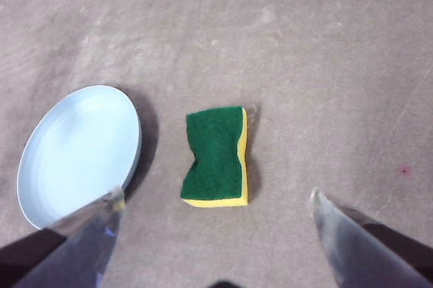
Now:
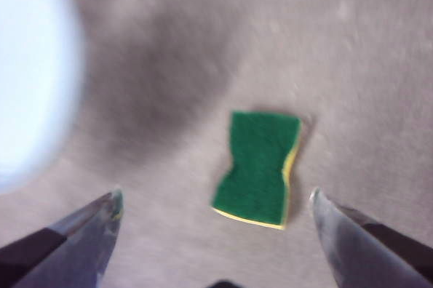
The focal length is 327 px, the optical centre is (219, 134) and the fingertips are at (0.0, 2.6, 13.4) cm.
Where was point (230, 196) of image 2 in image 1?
[194, 184]
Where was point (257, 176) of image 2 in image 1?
[214, 161]
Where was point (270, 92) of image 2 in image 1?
[219, 95]
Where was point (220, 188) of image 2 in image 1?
[186, 180]
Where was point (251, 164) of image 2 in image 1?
[208, 153]
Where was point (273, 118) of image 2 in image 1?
[219, 110]
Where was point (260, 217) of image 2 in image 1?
[221, 194]
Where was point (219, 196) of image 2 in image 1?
[185, 187]
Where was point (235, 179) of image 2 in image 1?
[197, 169]
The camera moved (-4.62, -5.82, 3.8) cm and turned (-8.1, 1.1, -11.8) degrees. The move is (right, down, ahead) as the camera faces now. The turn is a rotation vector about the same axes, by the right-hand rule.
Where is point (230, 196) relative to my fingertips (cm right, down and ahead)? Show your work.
Match in image 1: (194, 184)
Lens distortion: small
Corrected for the turn = (194, 184) rotated by (8.1, -1.1, 11.8) degrees = (183, 131)
Shift in y = 131 - 196 = -65 px
Pixels from centre = 131 - 134 = -3 px
Depth = (focal length * move down - pixels from centre * move ahead) / shift = (327 * (-5.82) - (-3) * 3.8) / (-65) = (-1903.14 - (-11.4)) / (-65) = -1891.74 / (-65) = 29.1 cm
Right of the camera = (x - centre x) * depth / focal length = (230 - 219) * 29.1 / 327 = 1.0 cm
Down from the camera = (y - centre y) * depth / focal length = (196 - 134) * 29.1 / 327 = 5.5 cm
Offset = (right, down, depth) - fingertips = (1.0, 5.5, 29.1) - (0.0, 2.6, 13.4) = (1.0, 2.9, 15.7) cm
If I closed now, would that point be between the fingertips? no
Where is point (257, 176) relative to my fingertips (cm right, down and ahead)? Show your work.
Match in image 1: (214, 161)
Lens distortion: small
Corrected for the turn = (214, 161) rotated by (8.1, -1.1, 11.8) degrees = (207, 113)
Shift in y = 113 - 176 = -63 px
Pixels from centre = 113 - 134 = -21 px
Depth = (focal length * move down - pixels from centre * move ahead) / shift = (327 * (-5.82) - (-21) * 3.8) / (-63) = (-1903.14 - (-79.8)) / (-63) = -1823.34 / (-63) = 28.9 cm
Right of the camera = (x - centre x) * depth / focal length = (257 - 219) * 28.9 / 327 = 3.4 cm
Down from the camera = (y - centre y) * depth / focal length = (176 - 134) * 28.9 / 327 = 3.7 cm
Offset = (right, down, depth) - fingertips = (3.4, 3.7, 28.9) - (0.0, 2.6, 13.4) = (3.4, 1.1, 15.5) cm
If I closed now, would that point be between the fingertips? no
